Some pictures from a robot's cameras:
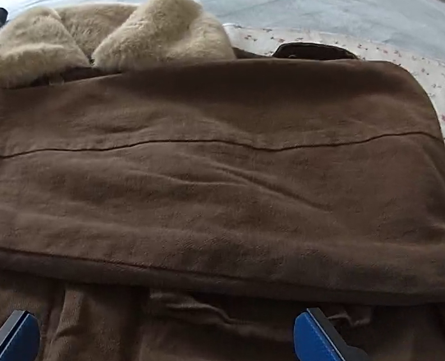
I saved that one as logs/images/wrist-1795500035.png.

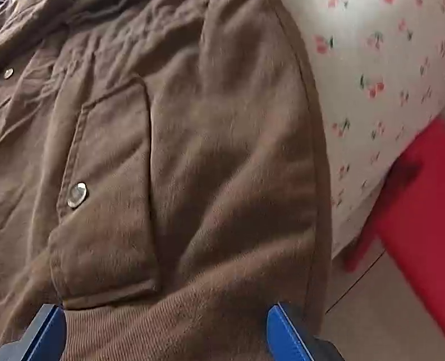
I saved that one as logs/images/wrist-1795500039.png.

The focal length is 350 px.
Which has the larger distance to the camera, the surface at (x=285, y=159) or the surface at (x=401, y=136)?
the surface at (x=401, y=136)
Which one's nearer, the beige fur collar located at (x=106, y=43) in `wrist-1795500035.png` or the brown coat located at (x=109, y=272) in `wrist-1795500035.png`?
the brown coat
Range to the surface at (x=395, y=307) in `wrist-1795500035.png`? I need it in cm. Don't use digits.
sixteen centimetres
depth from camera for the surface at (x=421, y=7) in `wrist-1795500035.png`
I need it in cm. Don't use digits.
sixty-nine centimetres
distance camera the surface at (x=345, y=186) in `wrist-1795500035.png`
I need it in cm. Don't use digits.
twenty centimetres
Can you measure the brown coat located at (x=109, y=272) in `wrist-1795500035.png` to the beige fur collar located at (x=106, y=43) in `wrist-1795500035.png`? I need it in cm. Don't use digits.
twenty-one centimetres
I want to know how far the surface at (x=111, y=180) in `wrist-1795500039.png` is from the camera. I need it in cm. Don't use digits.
eighteen centimetres
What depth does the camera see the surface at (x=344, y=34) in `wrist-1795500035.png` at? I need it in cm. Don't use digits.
forty-five centimetres
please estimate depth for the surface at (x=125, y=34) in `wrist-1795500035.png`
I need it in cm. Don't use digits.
twenty-eight centimetres
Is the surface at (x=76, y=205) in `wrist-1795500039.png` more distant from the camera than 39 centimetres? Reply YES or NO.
NO
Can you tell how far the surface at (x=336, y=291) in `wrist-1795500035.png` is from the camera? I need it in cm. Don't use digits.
fifteen centimetres
